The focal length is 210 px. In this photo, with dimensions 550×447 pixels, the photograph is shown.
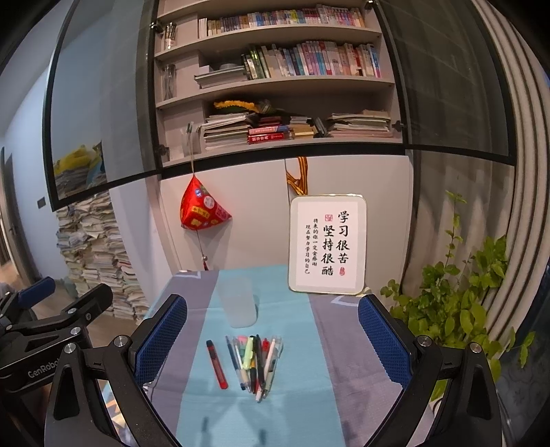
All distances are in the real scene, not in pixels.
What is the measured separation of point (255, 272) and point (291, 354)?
31.7 cm

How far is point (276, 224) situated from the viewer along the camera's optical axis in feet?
2.701

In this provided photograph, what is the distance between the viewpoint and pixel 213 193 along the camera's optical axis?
2.557ft

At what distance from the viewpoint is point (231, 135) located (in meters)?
0.757

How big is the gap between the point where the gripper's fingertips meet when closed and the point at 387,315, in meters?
0.069

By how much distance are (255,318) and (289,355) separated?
0.118 m

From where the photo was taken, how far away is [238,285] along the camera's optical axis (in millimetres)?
422

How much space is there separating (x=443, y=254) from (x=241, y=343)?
0.821 meters

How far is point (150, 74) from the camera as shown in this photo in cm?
58.4

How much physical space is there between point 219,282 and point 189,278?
11.1cm

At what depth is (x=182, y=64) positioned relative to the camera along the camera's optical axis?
641mm

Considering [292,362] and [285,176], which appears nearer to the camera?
[292,362]

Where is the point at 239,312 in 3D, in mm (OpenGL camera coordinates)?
(-68, -157, -406)

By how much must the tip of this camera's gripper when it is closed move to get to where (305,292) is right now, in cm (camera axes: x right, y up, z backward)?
(7.8, -10.9, -38.4)

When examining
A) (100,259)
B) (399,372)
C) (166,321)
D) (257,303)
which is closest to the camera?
(399,372)

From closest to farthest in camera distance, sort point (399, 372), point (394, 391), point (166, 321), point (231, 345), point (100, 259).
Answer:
point (399, 372) < point (166, 321) < point (394, 391) < point (231, 345) < point (100, 259)

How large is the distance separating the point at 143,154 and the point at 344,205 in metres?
0.732

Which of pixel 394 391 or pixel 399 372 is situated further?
pixel 394 391

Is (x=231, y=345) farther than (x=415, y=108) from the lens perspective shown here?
No

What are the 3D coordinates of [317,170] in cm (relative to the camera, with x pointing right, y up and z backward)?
(16.1, 23.7, -74.0)

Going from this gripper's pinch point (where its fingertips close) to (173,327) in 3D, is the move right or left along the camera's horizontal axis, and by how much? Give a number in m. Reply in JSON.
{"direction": "left", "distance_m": 0.051}

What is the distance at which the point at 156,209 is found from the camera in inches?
30.40

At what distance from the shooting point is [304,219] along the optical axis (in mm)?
520

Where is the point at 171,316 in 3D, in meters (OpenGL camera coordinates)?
(-0.049, -0.040, -0.089)

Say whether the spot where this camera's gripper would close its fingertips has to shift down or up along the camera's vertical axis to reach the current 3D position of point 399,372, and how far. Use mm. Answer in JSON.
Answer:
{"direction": "down", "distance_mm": 19}

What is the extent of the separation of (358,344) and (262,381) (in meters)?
0.190

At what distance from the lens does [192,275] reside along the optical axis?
645 millimetres
